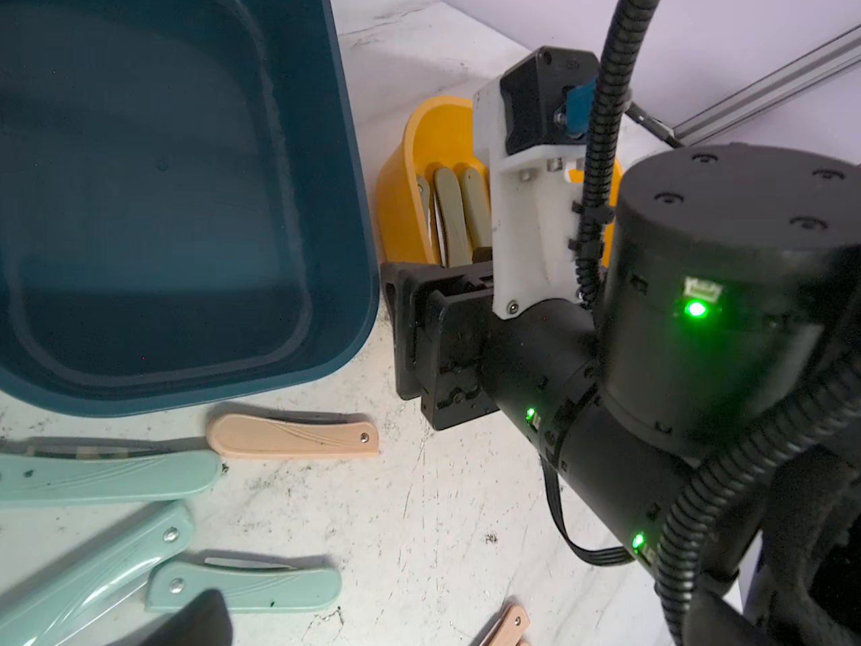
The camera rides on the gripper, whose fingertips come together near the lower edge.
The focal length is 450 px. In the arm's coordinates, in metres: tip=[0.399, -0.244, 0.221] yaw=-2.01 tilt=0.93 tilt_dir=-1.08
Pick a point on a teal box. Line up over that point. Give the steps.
Teal box: at (143, 205)
Where the gripper would land: (238, 530)
Gap right in the picture: about -0.063 m
Gap up in the picture: about 0.155 m
Picture right, in the arm's axes = (cos(yaw), sin(yaw)) = (cos(-2.01), sin(-2.01)) = (-0.425, -0.905)
Picture up, in the arm's axes = (-sin(yaw), cos(yaw)) = (0.905, -0.425)
Move = gap right * picture right + gap up * picture up = -0.063 * (-0.425, -0.905) + 0.155 * (0.905, -0.425) = (0.167, -0.009) m
Target = tip + move = (0.399, -0.244) + (0.167, -0.009) = (0.566, -0.253) m
Length of the move = sqrt(0.167^2 + (-0.009)^2) = 0.167 m
Lined up before the move (within 0.02 m)? 0.167 >= 0.02, so no
